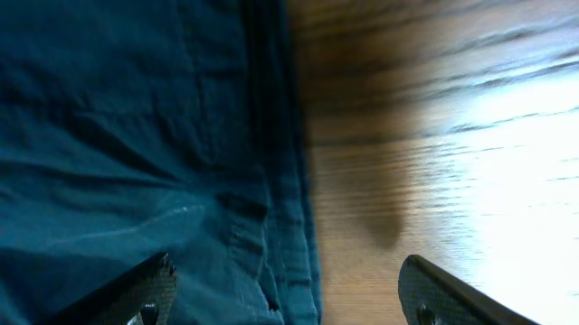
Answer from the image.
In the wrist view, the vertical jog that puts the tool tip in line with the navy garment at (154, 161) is 31 millimetres up.
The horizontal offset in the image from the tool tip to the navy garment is 44 millimetres left.
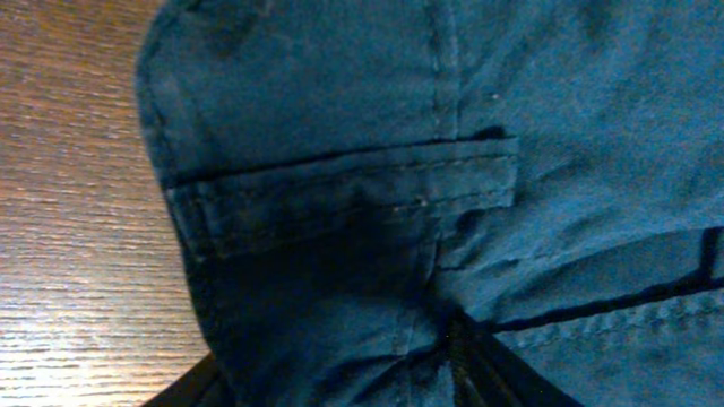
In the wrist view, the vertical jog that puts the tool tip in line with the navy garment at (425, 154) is 41 millimetres up.
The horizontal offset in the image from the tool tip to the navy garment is 17 millimetres right.
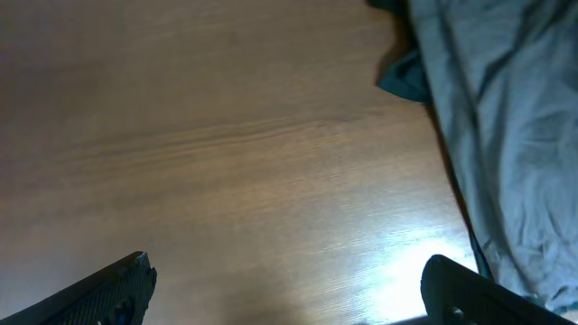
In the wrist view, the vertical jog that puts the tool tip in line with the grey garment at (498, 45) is 52 millimetres up.
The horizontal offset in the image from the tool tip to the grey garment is 277 millimetres right.
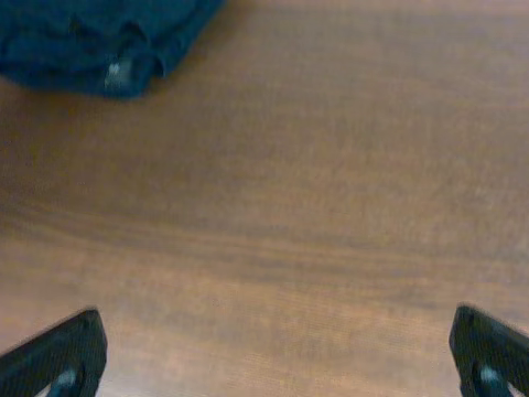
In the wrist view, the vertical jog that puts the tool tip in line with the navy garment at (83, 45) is 55 millimetres up.
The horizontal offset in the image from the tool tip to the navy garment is 191 millimetres left.
